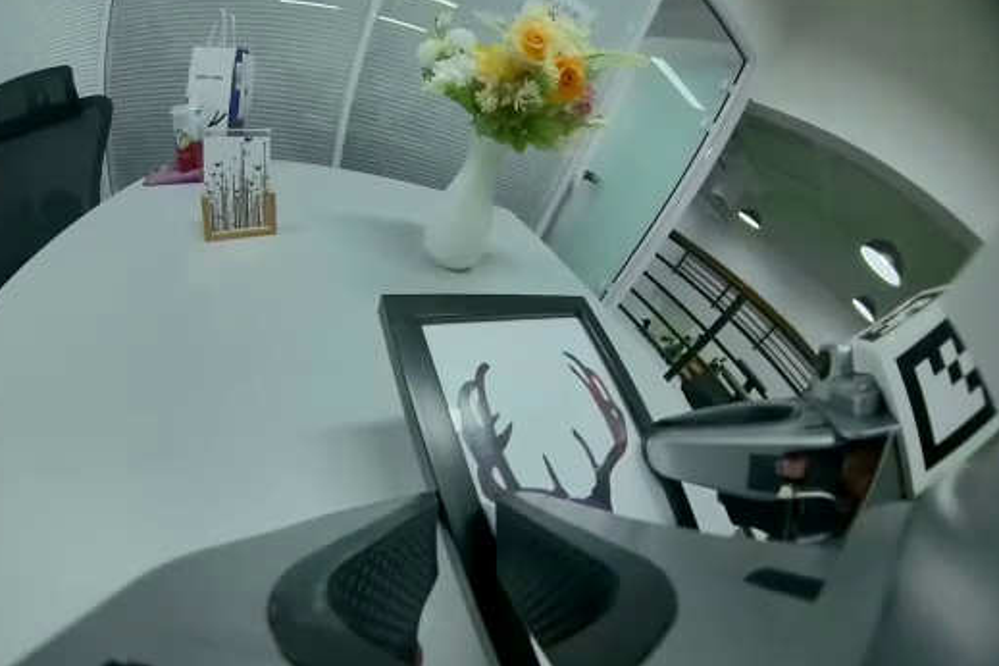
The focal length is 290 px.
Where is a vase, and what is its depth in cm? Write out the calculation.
Pixel: (466, 208)
Edge pixels: (445, 191), (492, 218)
Span in pixels = √((492 − 445)² + (218 − 191)²) = 54 px
Physical span ≈ 7.8 cm
Depth = focal length × physical span ÷ span in pixels = 290 × 7.8 ÷ 54 = 41.9 cm
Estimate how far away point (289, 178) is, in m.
0.53
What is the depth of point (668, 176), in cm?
147.5
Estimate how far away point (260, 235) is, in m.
0.34
